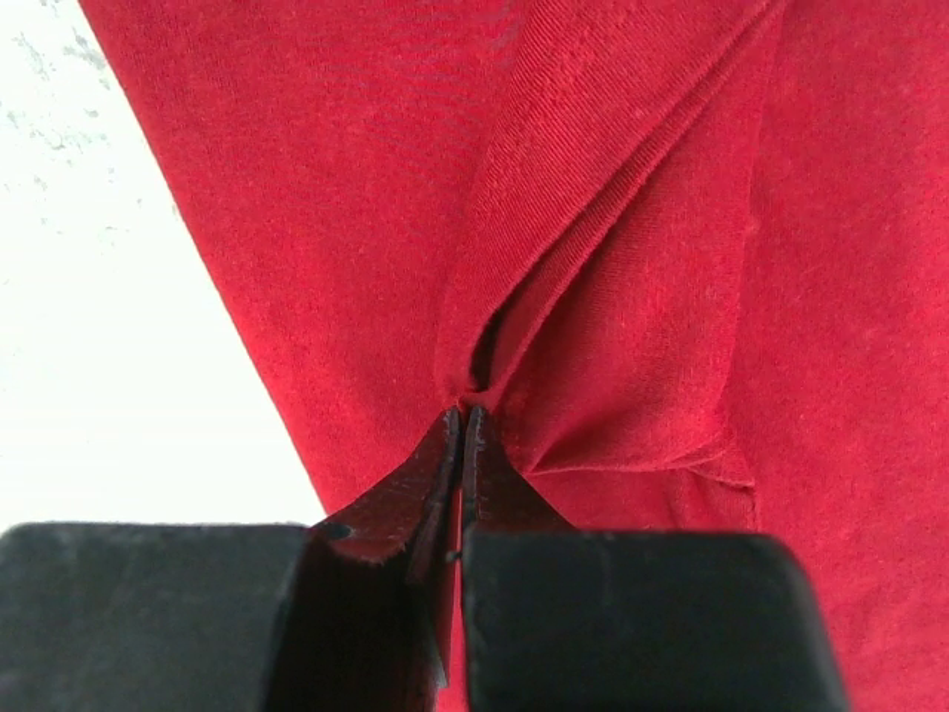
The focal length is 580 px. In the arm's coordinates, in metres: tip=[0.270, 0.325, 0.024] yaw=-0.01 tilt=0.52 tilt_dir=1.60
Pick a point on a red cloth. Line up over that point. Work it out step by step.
Red cloth: pixel (660, 214)
Going straight down, the gripper lands at: (466, 414)
Error right in the image ≈ 0.043 m
Error up in the image ≈ 0.053 m
Image right, in the arm's axes = (cos(yaw), sin(yaw)) = (cos(-0.01), sin(-0.01)) = (1.000, -0.010)
Image up, in the arm's axes = (-sin(yaw), cos(yaw)) = (0.010, 1.000)
Move = error right * image right + error up * image up = 0.043 * (1.000, -0.010) + 0.053 * (0.010, 1.000) = (0.044, 0.053) m
Goal = tip + move = (0.270, 0.325) + (0.044, 0.053) = (0.314, 0.378) m
Length of the move = sqrt(0.044^2 + 0.053^2) = 0.069 m
Lined up to begin with (within 0.02 m)? 0.069 >= 0.02, so no
